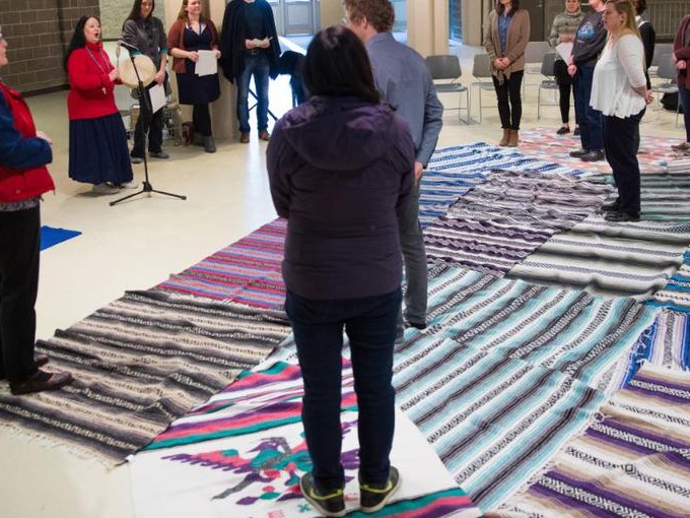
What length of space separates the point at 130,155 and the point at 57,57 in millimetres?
6106

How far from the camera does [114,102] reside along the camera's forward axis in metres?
6.68

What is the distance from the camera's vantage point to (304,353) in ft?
8.28

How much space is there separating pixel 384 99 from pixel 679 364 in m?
1.69

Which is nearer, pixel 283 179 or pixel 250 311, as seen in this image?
pixel 283 179

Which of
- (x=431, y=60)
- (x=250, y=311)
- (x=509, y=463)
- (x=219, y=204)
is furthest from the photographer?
(x=431, y=60)

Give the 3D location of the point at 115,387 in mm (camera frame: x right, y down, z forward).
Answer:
(-948, 529, 3687)

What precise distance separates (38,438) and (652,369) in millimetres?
2460

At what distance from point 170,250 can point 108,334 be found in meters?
1.34

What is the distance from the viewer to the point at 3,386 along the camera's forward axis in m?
3.76

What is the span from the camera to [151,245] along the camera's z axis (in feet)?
18.4

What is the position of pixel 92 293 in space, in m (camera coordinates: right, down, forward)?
(-1.36, 0.18, 4.81)

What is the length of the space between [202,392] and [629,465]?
1.69 meters

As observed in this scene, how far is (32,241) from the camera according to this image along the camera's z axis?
138 inches

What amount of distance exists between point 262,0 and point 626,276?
5.27m

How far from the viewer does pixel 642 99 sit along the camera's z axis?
5145 millimetres

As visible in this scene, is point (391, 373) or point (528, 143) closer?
point (391, 373)

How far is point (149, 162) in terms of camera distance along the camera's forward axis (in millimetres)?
8068

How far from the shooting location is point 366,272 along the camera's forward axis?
7.90 ft

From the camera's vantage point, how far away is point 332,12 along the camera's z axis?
38.5ft

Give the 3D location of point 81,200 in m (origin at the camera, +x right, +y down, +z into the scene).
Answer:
(-2.02, -0.45, 6.79)

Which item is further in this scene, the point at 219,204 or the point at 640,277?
the point at 219,204

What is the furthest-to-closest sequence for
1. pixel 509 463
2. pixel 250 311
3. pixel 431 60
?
pixel 431 60
pixel 250 311
pixel 509 463
